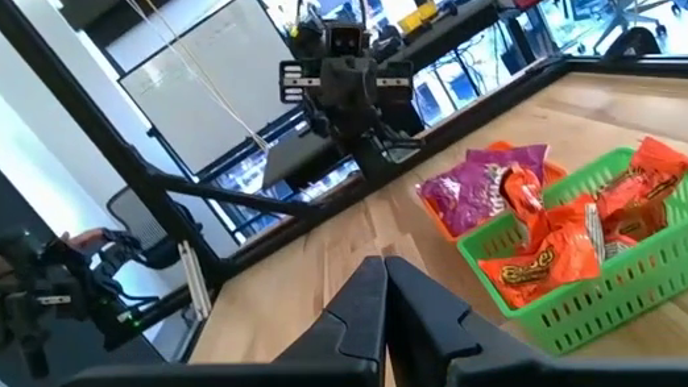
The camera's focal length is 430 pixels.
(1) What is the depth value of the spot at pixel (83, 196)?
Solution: The spot at pixel (83, 196) appears at a camera distance of 288.3 cm.
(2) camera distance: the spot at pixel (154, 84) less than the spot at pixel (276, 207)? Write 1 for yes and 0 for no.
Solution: 0
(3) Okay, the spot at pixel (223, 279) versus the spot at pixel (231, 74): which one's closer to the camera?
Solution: In the depth comparison of the spot at pixel (223, 279) and the spot at pixel (231, 74), the closer one is the spot at pixel (223, 279).
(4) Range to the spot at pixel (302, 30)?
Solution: The depth of the spot at pixel (302, 30) is 63.0 cm.
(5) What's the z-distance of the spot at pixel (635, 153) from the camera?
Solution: In camera coordinates, the spot at pixel (635, 153) has a depth of 30.6 cm.
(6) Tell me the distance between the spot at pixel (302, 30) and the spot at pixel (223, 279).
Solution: A straight line from the spot at pixel (302, 30) to the spot at pixel (223, 279) would be 47.5 cm long.
